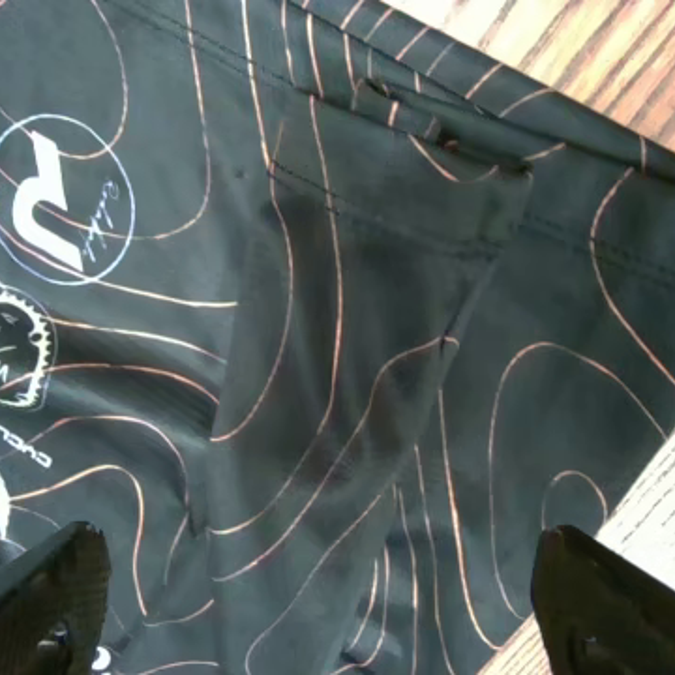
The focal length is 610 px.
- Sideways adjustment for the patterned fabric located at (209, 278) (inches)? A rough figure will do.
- 1in to the left
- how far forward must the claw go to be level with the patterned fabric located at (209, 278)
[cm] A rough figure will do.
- 8cm
